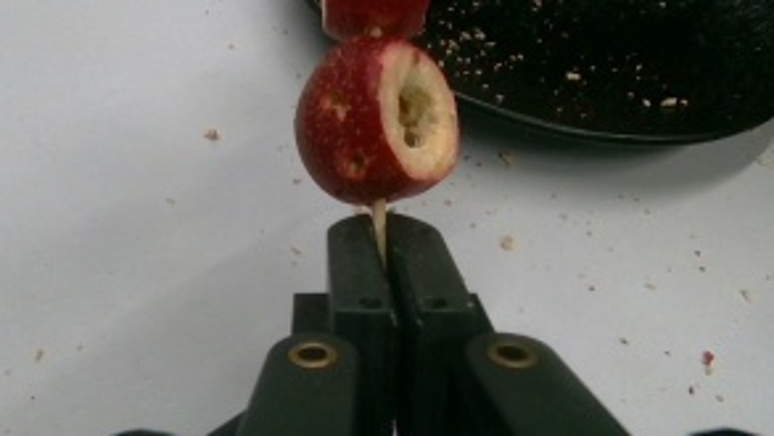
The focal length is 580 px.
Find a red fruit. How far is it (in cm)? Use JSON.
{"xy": [376, 109], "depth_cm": 7.7}
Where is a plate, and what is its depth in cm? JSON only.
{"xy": [608, 35], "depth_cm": 23.2}
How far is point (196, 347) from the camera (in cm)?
14.0
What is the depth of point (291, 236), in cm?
16.4
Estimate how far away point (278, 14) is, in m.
0.23
